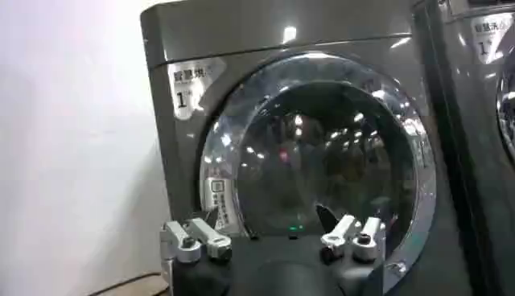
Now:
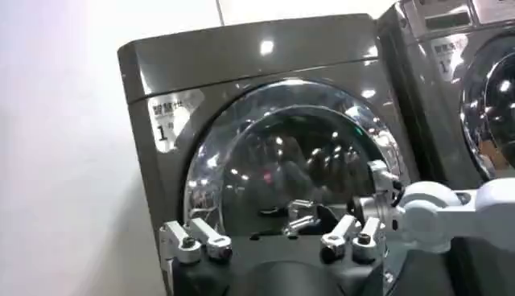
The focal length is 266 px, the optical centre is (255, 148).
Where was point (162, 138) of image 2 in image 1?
[181, 105]
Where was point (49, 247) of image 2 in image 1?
[68, 212]
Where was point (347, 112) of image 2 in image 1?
[373, 91]
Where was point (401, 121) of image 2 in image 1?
[430, 104]
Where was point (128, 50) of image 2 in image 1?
[151, 12]
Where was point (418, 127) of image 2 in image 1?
[447, 112]
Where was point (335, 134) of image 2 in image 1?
[359, 116]
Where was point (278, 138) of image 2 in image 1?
[297, 115]
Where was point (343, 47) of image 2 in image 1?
[373, 21]
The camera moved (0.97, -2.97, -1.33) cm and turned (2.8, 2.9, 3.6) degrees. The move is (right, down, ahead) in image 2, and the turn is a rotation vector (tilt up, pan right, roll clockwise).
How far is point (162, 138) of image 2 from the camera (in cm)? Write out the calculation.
In image 1: (181, 105)
Lens distortion: small
With the camera's turn undone = (181, 105) rotated by (-2.8, -2.9, -3.6) degrees = (165, 123)
Disparity in y = 123 - 138 = -15 px
Pixels from centre = 123 - 148 = -25 px
Depth = (focal length · move down - pixels from centre · move ahead) / disparity = (266 · (-2.97) - (-25) · (-1.33)) / (-15) = (-790.02 - 33.25) / (-15) = -823.27 / (-15) = 54.9 cm
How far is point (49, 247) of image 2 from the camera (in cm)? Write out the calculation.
In image 1: (68, 212)
Lens distortion: small
With the camera's turn undone = (68, 212) rotated by (-2.8, -2.9, -3.6) degrees = (49, 241)
Disparity in y = 241 - 247 = -6 px, too small to triangulate
Depth by eye ≈ 114.1 cm
